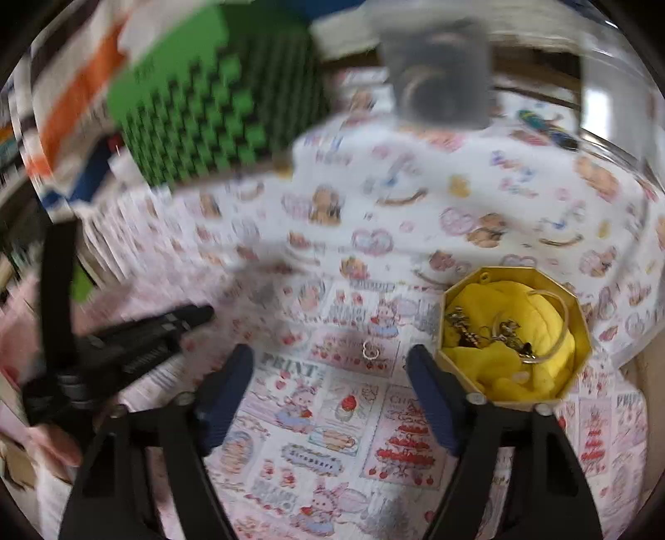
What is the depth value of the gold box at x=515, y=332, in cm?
15.3
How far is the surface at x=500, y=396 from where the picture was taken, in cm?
11.0
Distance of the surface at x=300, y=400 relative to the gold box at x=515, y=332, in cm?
17.3
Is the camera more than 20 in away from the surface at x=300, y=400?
No
